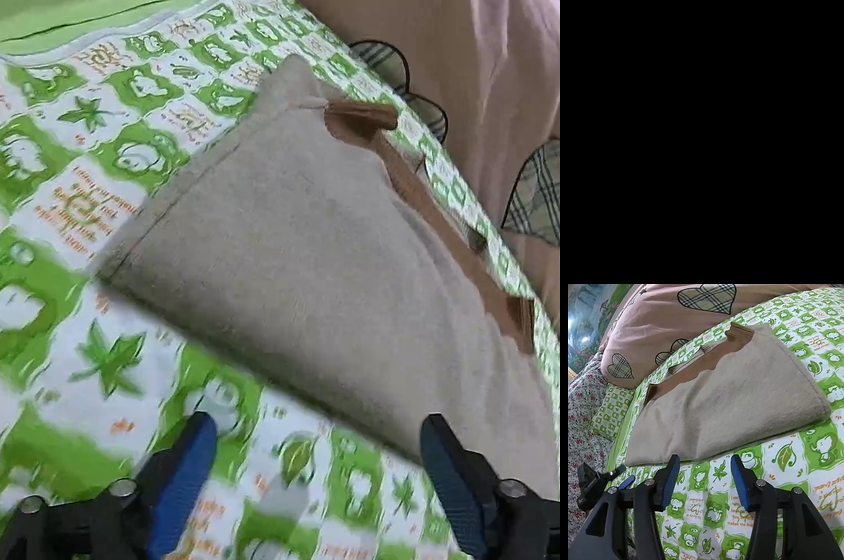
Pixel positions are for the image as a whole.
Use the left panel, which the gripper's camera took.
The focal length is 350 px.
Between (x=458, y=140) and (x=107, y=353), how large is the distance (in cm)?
59.7

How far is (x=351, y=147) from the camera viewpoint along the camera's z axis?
10.83 inches

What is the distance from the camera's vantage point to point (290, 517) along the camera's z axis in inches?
4.82

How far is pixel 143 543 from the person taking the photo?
5.5cm

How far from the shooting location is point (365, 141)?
0.298 meters

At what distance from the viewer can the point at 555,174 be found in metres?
0.479

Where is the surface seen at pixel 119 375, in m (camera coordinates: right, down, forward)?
(-0.058, 0.032, 0.112)

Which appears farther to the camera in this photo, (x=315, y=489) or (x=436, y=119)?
(x=436, y=119)

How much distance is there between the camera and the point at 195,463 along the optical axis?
8.7 cm

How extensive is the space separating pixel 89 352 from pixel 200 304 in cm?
5.0

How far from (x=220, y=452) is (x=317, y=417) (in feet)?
0.189

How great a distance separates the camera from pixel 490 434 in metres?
0.231

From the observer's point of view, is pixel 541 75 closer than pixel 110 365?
No

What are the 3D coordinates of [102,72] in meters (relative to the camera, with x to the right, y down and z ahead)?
(-0.114, -0.133, 0.171)

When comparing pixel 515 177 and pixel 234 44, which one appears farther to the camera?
pixel 515 177

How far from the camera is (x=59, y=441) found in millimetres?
86

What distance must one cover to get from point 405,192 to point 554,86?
41.8 centimetres
